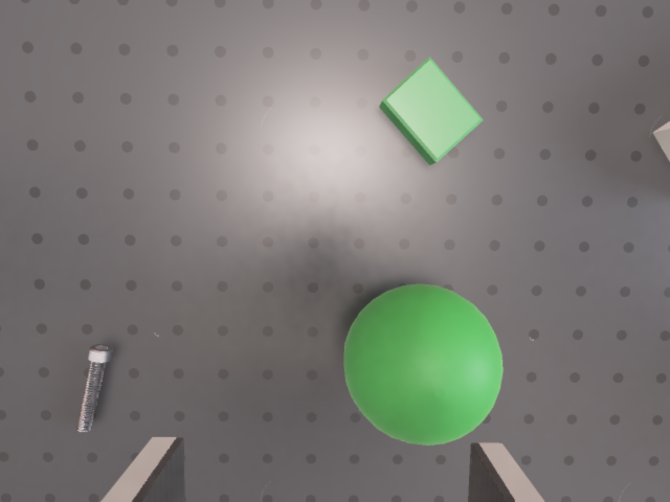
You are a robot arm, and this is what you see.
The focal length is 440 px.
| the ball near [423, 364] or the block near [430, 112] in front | the ball |
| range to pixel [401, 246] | 7.6 inches |
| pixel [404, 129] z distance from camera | 7.0 inches |
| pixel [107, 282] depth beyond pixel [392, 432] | 1.6 inches |
